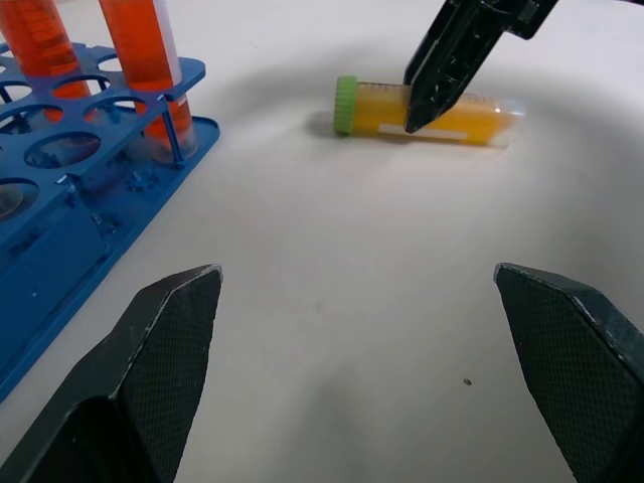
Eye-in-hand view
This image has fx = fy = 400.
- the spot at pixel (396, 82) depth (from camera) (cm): 30.1
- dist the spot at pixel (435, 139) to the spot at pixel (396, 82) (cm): 7.8
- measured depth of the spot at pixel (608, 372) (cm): 6.2
